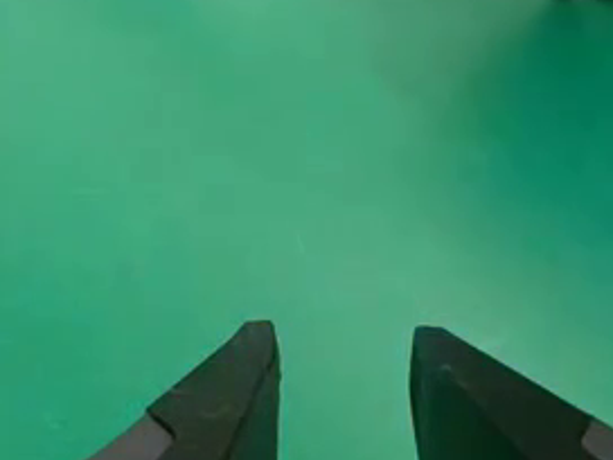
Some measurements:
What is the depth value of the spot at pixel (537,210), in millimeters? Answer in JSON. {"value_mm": 250}
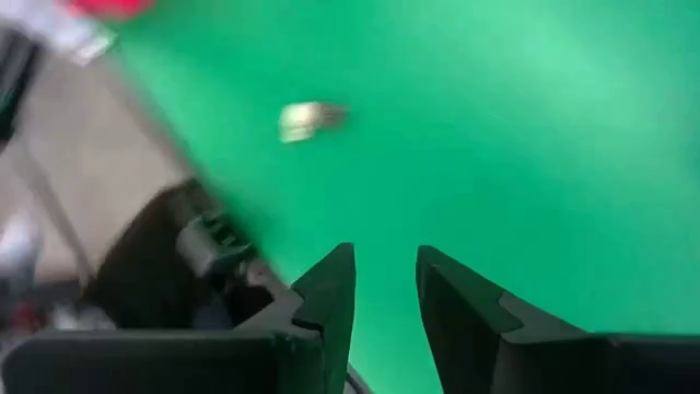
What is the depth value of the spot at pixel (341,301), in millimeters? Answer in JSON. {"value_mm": 78}
